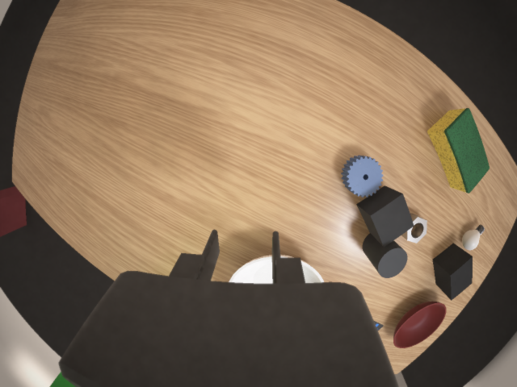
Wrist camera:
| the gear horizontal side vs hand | Right. |
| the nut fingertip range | 22.8 centimeters. |
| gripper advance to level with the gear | 6.4 centimeters. |
